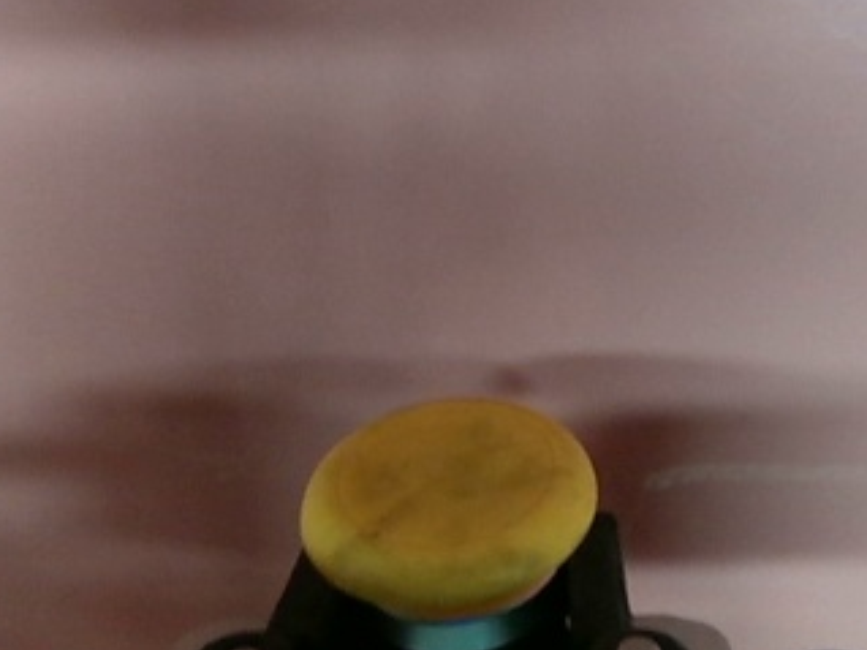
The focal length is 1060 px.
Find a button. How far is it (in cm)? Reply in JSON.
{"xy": [449, 509], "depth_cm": 13.2}
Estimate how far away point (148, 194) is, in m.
0.17
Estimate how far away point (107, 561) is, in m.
0.19
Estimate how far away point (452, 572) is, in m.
0.12
